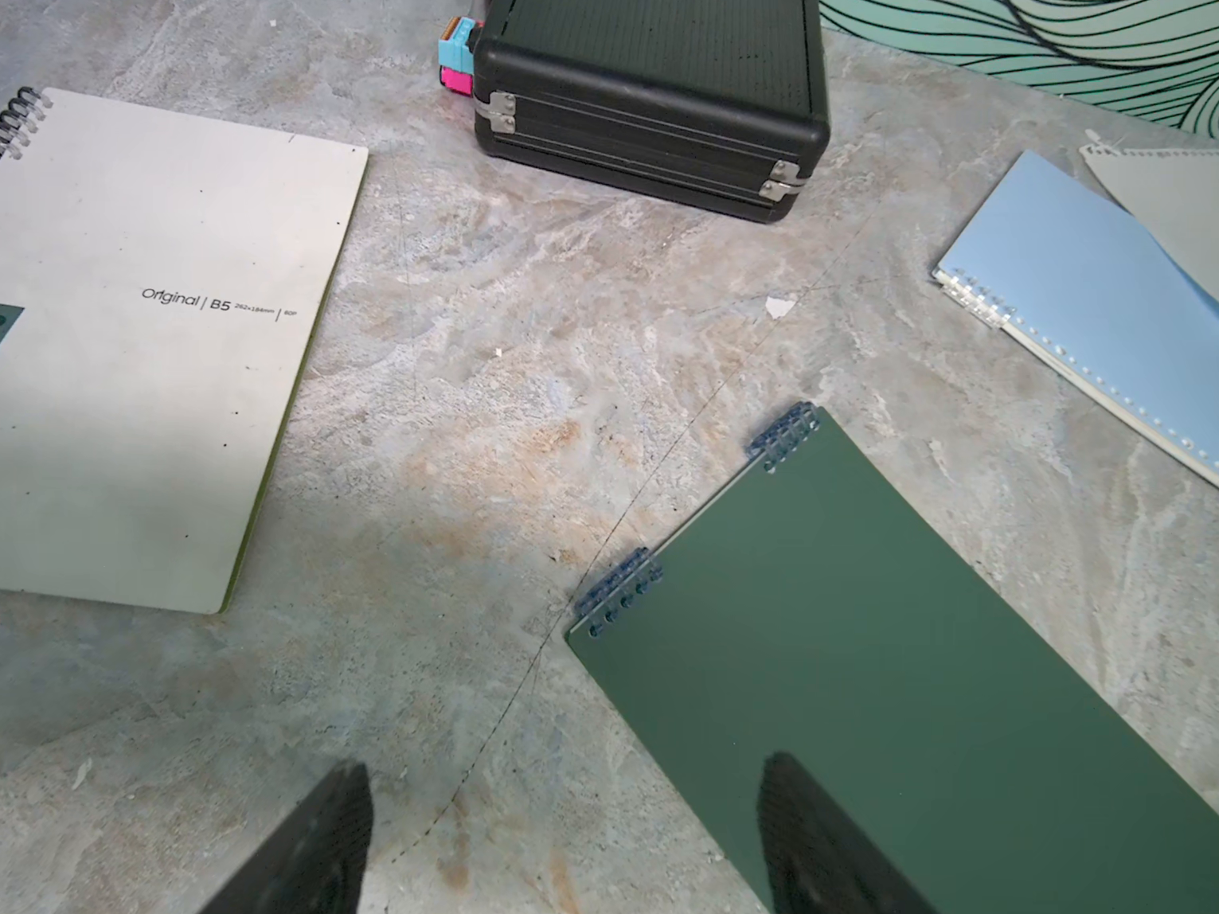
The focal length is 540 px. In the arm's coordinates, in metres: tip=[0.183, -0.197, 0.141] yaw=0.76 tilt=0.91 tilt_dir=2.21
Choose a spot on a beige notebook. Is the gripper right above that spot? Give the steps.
Beige notebook: pixel (51, 412)
Going straight down, the gripper lands at: (512, 751)
Gap right in the image ≈ -0.213 m
Gap up in the image ≈ 0.130 m
Image right, in the arm's axes = (cos(yaw), sin(yaw)) = (cos(0.76), sin(0.76)) = (0.725, 0.689)
Image up, in the arm's axes = (-sin(yaw), cos(yaw)) = (-0.689, 0.725)
Move = gap right · image right + gap up · image up = -0.213 · (0.725, 0.689) + 0.130 · (-0.689, 0.725) = (-0.244, -0.053) m
Goal = tip + move = (0.183, -0.197) + (-0.244, -0.053) = (-0.061, -0.250) m
Distance to move = √((-0.244)² + (-0.053)²) = 0.250 m
Lined up (within 0.02 m)? 0.250 ≥ 0.02, so no
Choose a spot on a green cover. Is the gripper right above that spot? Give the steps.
Green cover: pixel (821, 638)
Going straight down, the gripper lands at: (512, 751)
Gap right in the image ≈ 0.143 m
Gap up in the image ≈ 0.043 m
Image right, in the arm's axes = (cos(yaw), sin(yaw)) = (cos(0.76), sin(0.76)) = (0.725, 0.689)
Image up, in the arm's axes = (-sin(yaw), cos(yaw)) = (-0.689, 0.725)
Move = gap right · image right + gap up · image up = 0.143 · (0.725, 0.689) + 0.043 · (-0.689, 0.725) = (0.074, 0.130) m
Goal = tip + move = (0.183, -0.197) + (0.074, 0.130) = (0.257, -0.067) m
Distance to move = √(0.074² + 0.130²) = 0.150 m
Lined up (within 0.02 m)? 0.150 ≥ 0.02, so no
